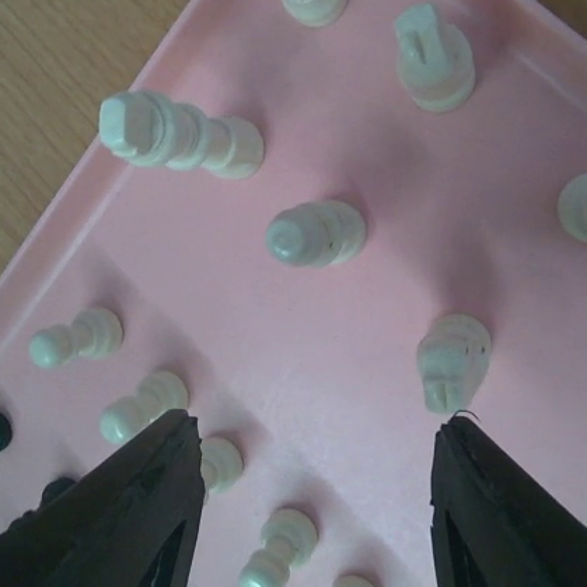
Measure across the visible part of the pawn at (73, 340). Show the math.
Real size ≈ 2.8 cm
Edge pixels: (30, 355), (120, 325)
Apparent size = √((120 − 30)² + (355 − 325)²) = 95 px
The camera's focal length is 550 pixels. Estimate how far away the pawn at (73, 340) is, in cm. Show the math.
Depth = focal length × real size ÷ apparent size = 550 × 2.8 ÷ 95 = 16.2 cm
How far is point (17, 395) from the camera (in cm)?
19.3
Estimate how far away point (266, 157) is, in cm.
15.6
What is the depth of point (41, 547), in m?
0.06
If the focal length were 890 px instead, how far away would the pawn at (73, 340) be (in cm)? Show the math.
Depth = focal length × real size ÷ apparent size = 890 × 2.8 ÷ 95 = 26.2 cm
